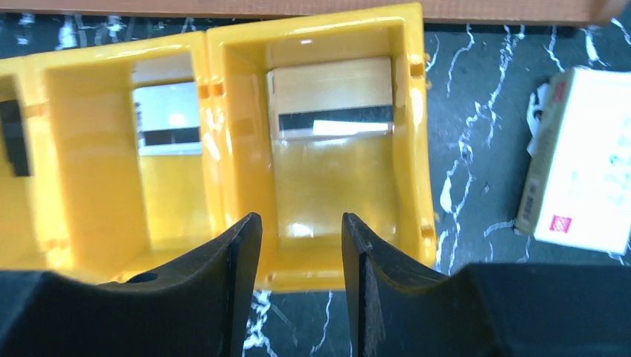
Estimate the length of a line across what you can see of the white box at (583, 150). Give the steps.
Actual span ≈ 11.2 cm
Edges: (570, 246), (595, 70)
Span in the image = √((595 − 570)² + (246 − 70)²) = 178 px
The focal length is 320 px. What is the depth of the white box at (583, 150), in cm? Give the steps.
Distance = focal length × actual span / span in the image = 320 × 11.2 / 178 = 20.1 cm
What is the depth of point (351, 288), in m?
0.108
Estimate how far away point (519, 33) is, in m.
0.228
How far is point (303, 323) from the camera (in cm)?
28.1
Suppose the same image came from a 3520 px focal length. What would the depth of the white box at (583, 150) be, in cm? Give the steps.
Distance = focal length × actual span / span in the image = 3520 × 11.2 / 178 = 221.5 cm
